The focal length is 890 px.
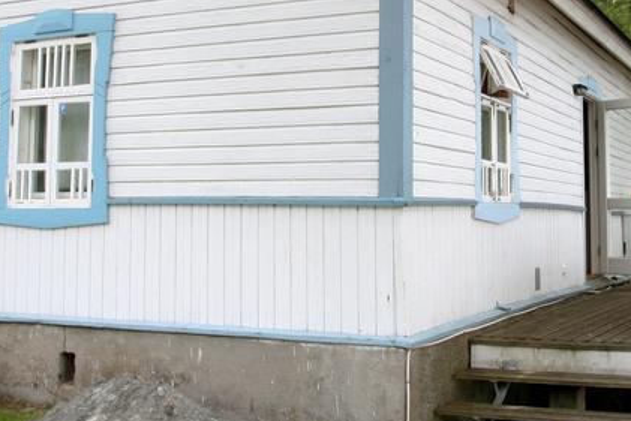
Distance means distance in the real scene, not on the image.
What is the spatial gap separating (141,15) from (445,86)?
2357 millimetres

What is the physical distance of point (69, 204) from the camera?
24.0 ft

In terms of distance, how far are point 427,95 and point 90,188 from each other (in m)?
2.73

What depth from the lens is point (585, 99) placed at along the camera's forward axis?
10856 mm

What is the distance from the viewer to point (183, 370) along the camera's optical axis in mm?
6592

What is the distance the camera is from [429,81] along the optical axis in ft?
20.1

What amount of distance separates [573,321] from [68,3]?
4.74 metres

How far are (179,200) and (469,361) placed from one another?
2387 millimetres

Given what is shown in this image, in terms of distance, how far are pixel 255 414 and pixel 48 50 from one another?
3.38 meters

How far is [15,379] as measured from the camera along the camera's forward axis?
24.9 ft

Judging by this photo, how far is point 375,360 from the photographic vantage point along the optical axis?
577 cm

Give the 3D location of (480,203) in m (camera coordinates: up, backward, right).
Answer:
(0.06, -7.00, 1.31)

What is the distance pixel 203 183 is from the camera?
654cm

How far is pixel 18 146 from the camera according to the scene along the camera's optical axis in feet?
24.9

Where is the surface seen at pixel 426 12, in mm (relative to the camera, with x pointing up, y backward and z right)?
(1378, -6087, 772)

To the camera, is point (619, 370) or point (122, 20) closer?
point (619, 370)

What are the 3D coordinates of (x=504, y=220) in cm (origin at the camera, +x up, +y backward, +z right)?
(-9, -752, 162)

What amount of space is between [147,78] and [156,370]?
83.3 inches

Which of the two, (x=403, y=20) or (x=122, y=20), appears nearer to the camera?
(x=403, y=20)

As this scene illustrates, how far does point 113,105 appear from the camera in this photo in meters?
6.99

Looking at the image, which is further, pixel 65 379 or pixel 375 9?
pixel 65 379
